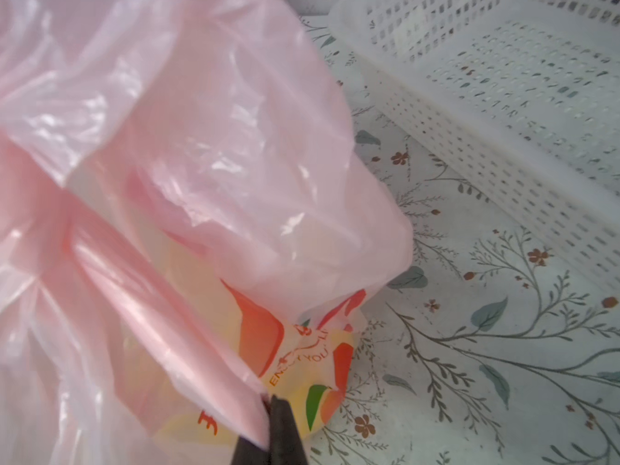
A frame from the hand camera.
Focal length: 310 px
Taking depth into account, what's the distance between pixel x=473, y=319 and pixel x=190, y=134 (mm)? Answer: 255mm
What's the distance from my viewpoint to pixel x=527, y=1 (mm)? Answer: 392mm
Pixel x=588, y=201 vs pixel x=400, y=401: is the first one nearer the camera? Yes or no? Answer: yes
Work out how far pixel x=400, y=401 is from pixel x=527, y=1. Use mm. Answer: 427mm
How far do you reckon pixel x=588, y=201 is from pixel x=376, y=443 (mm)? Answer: 188mm
